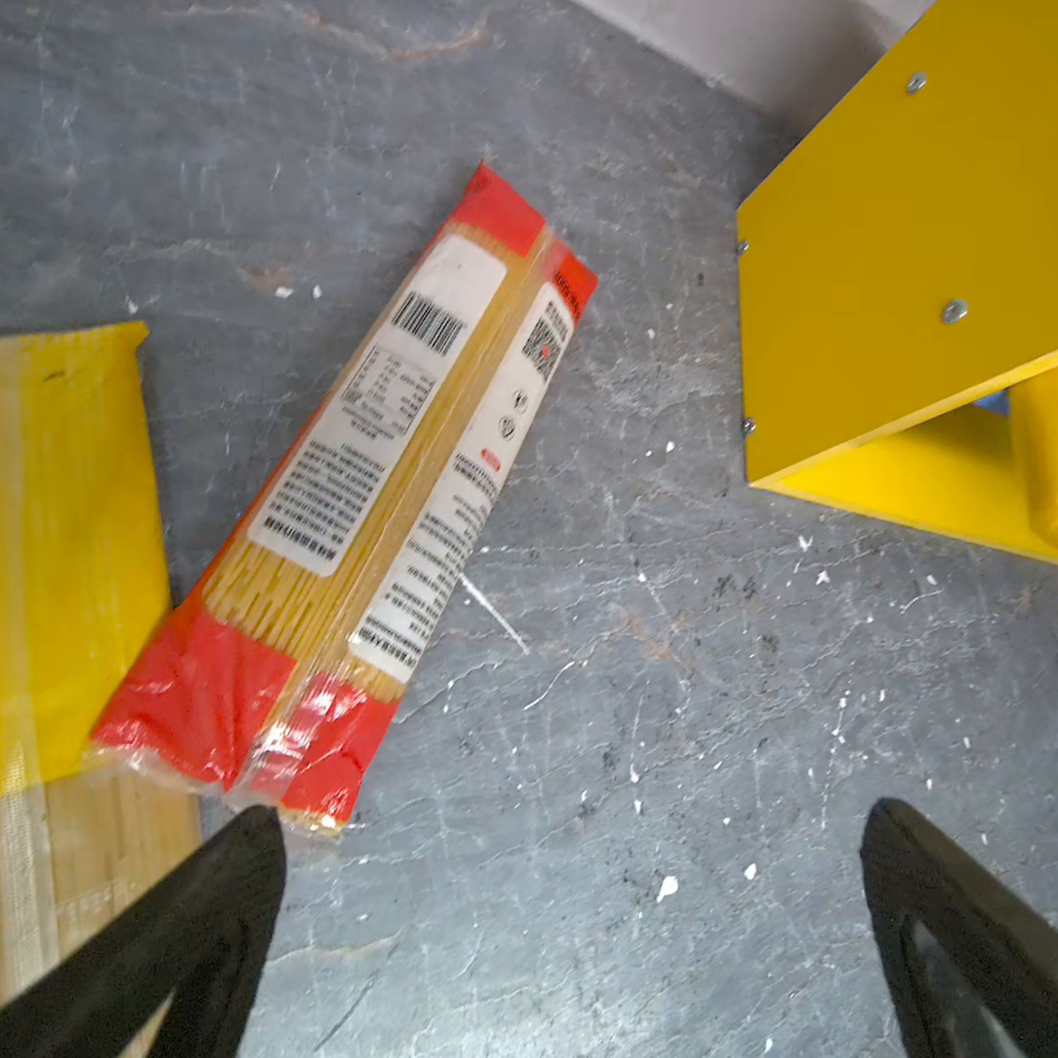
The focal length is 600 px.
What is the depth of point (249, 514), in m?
0.227
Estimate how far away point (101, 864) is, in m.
0.185
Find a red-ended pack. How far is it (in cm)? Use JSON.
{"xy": [262, 691], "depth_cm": 21.4}
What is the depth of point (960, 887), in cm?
7.3
